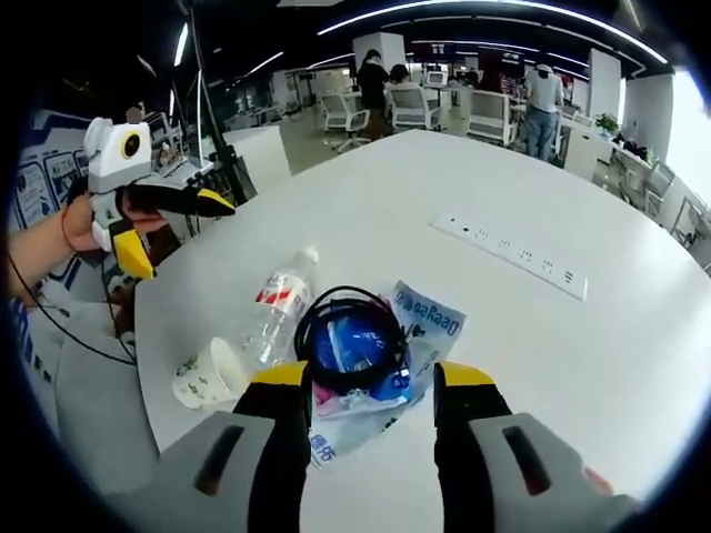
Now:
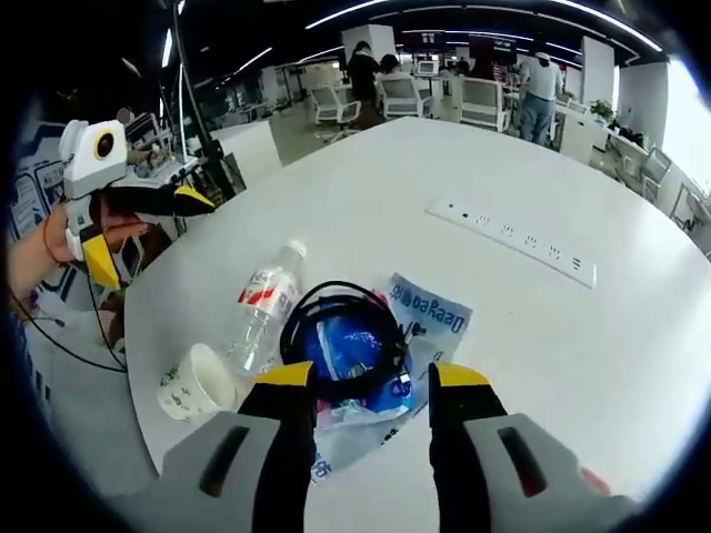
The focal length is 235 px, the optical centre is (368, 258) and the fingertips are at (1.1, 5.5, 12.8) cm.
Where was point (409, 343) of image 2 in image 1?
[410, 342]
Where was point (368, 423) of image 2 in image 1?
[371, 411]
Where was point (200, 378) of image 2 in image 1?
[218, 368]
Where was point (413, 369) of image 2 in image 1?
[412, 365]
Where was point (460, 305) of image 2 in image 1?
[455, 311]
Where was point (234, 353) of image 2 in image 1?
[250, 347]
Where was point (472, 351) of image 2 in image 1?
[465, 352]
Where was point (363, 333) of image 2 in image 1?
[369, 333]
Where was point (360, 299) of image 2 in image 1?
[367, 302]
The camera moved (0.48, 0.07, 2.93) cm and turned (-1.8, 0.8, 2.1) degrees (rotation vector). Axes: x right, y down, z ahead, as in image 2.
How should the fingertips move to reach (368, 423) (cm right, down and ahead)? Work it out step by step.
Same point in image 1: (371, 411)
Lens distortion: too large to triangulate
Depth ≈ 16.0 cm
Right of the camera ≈ 0.0 cm
Down from the camera ≈ 13.8 cm
Offset = (right, down, depth) − fingertips = (0.0, 13.8, 16.0) − (1.1, 5.5, 12.8) = (-1.1, 8.3, 3.2) cm
Would the fingertips close on that exact spot? no
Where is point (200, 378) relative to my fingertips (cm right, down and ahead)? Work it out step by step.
Same point in image 1: (218, 368)
Lens distortion: too large to triangulate
Depth ≈ 15.1 cm
Right of the camera ≈ -15.2 cm
Down from the camera ≈ 10.9 cm
Offset = (right, down, depth) − fingertips = (-15.2, 10.9, 15.1) − (1.1, 5.5, 12.8) = (-16.3, 5.4, 2.3) cm
Would the fingertips close on that exact spot? no
